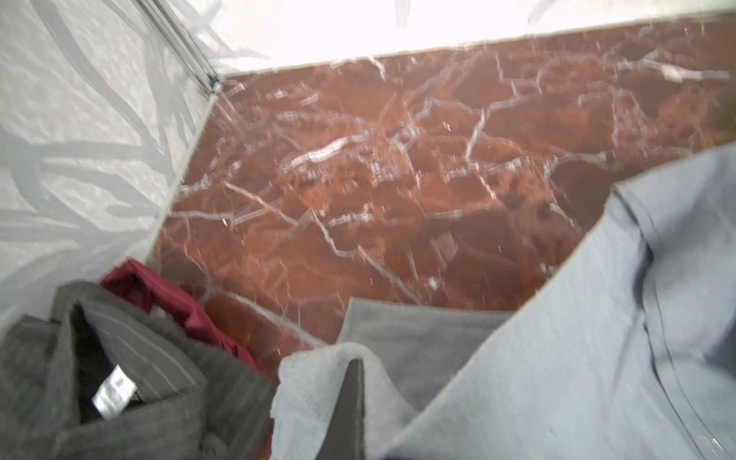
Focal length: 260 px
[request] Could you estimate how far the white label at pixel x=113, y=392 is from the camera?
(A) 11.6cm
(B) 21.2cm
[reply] B
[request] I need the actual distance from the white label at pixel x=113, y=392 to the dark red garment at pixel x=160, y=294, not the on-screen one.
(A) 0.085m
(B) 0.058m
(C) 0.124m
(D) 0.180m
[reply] A
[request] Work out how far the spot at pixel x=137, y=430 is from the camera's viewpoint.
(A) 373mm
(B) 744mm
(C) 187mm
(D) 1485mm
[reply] C
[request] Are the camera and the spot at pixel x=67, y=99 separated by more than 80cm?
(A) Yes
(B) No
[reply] B
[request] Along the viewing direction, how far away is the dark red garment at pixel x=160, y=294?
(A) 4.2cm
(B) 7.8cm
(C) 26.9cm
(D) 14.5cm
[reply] C
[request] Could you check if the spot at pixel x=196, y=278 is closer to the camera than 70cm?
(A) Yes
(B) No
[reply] A
